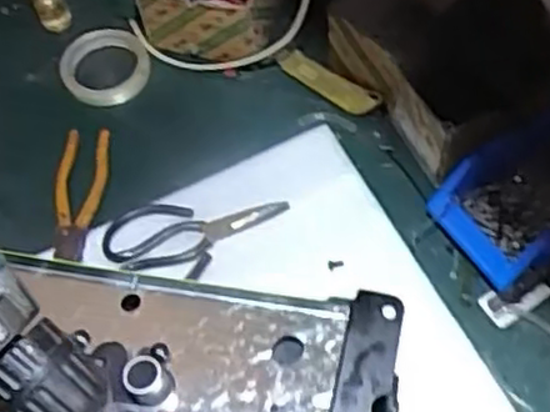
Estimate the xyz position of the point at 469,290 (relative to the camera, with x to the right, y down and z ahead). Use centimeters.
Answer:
(18.9, 8.2, 79.7)

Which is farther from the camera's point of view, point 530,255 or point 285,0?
point 285,0

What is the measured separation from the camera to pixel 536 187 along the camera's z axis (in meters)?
0.820

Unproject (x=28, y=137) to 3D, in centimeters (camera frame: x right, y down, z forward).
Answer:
(-26.6, -7.3, 90.4)

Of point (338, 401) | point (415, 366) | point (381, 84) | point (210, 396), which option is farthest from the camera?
point (381, 84)

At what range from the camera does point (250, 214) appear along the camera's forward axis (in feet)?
2.741

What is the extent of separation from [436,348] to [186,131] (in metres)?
0.348

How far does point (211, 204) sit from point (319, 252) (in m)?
0.120

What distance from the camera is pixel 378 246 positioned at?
0.813 m

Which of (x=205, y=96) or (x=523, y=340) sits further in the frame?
(x=205, y=96)

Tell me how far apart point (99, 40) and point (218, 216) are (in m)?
0.258

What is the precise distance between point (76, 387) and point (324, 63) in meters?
0.643

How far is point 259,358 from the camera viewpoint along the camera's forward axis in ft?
1.670

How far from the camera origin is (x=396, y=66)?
82.7cm

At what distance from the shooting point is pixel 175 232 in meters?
0.822

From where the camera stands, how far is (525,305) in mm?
788

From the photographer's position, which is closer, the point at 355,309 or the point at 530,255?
the point at 355,309

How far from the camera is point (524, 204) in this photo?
819 mm

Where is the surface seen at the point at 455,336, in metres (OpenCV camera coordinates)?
(0.170, 0.123, 0.770)

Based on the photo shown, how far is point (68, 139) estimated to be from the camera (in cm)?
90.1

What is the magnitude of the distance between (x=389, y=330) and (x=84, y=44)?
0.592 m

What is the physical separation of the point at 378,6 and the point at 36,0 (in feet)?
1.274

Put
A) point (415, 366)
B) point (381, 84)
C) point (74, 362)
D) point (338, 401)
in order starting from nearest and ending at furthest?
point (74, 362) → point (338, 401) → point (415, 366) → point (381, 84)
